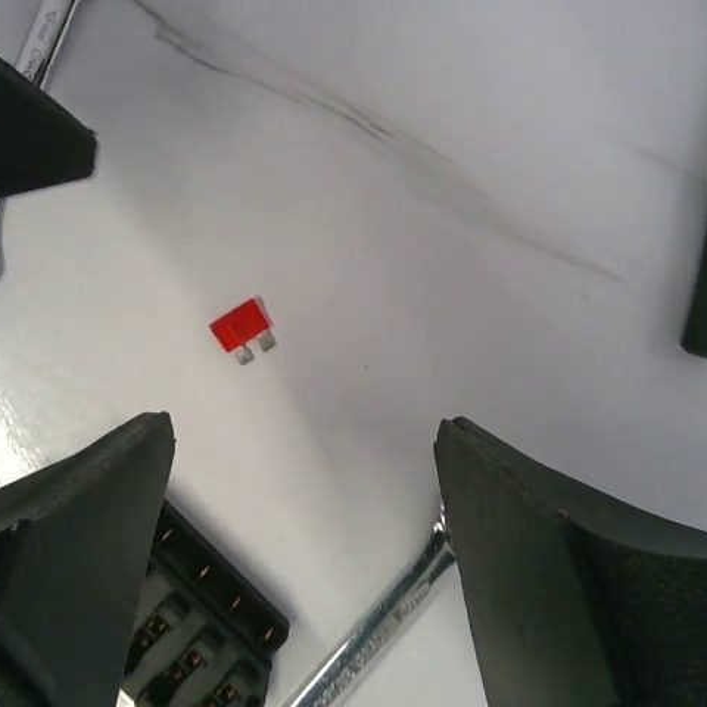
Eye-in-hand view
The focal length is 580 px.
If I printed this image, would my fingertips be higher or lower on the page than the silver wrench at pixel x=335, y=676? The fingertips are higher in the image.
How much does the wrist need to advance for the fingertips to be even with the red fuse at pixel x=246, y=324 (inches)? 2.5 in.
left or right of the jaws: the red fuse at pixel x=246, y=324 left
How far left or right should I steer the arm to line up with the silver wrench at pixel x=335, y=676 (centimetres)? Approximately 1.3 cm right.
